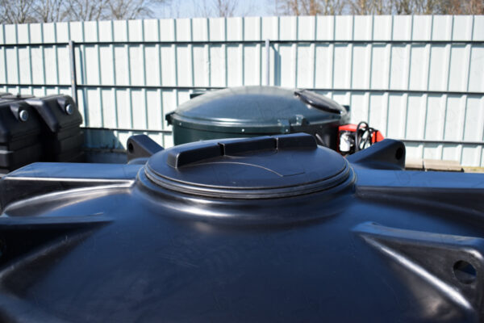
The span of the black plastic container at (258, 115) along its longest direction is 1.29 m.
